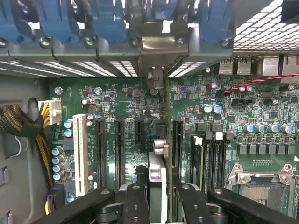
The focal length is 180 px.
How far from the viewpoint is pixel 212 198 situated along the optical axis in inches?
3.88

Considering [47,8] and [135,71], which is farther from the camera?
[135,71]

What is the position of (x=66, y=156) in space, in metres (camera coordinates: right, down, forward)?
(-0.090, 0.046, 0.200)

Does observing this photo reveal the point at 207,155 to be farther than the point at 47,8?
Yes

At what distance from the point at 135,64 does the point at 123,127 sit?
0.10 metres

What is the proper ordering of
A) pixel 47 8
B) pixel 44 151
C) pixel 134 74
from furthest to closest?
pixel 44 151
pixel 134 74
pixel 47 8

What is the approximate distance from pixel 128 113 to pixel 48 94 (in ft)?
0.30

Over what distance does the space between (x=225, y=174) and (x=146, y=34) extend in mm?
179

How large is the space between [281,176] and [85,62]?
226mm

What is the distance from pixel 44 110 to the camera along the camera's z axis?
165 millimetres

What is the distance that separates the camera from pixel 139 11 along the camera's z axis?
7.8 cm

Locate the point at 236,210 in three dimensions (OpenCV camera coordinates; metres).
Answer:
(0.042, 0.047, 0.088)

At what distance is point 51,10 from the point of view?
0.07 m

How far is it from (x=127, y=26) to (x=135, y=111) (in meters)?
0.12

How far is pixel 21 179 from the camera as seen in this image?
16.2 centimetres

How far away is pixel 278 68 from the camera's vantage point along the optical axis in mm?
166

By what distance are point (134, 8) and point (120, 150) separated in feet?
0.49

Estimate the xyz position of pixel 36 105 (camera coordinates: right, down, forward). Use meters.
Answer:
(-0.116, -0.009, 0.188)

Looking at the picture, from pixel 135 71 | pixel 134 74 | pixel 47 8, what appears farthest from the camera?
pixel 134 74

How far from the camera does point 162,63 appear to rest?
103 mm

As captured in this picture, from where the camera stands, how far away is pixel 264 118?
7.75 inches

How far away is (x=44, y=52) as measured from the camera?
8.4 cm

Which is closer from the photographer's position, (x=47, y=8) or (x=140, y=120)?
(x=47, y=8)
